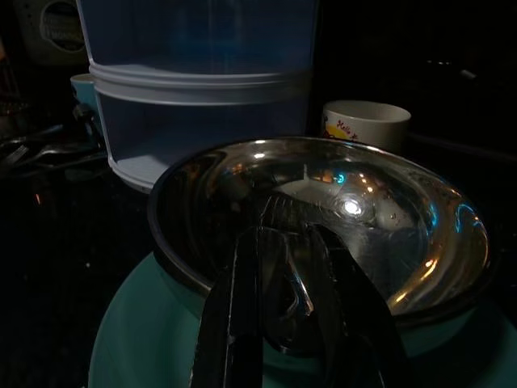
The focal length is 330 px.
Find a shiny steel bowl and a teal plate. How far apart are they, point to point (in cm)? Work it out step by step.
Shiny steel bowl: at (414, 234), depth ~ 19.4 cm
Teal plate: at (144, 347), depth ~ 16.9 cm
Offset in the image plane ~ 16.2 cm
Depth offset = 19.4 - 16.9 = 2.5 cm
Straight-line distance = sqrt(offset in the image plane**2 + depth offset**2) = sqrt(16.2**2 + 2.5**2) = 16.4 cm
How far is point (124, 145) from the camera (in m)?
0.40
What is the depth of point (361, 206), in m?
0.22
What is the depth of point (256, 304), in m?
0.07
